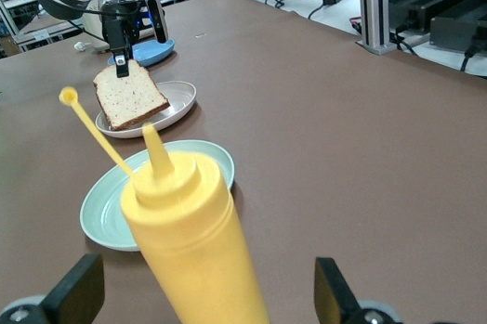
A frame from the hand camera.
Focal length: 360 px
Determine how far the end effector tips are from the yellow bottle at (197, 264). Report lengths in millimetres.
About 44 mm.

